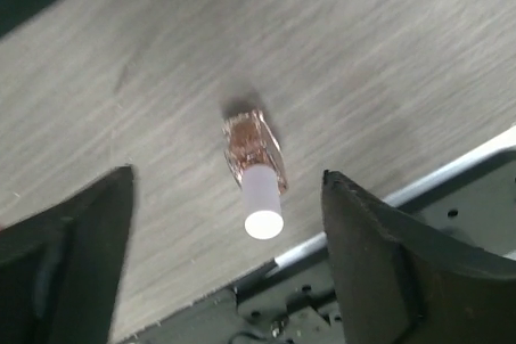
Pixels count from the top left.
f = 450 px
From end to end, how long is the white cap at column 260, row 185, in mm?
33 mm
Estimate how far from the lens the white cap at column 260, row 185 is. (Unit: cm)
18.9 cm
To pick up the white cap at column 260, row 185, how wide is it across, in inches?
0.6 in
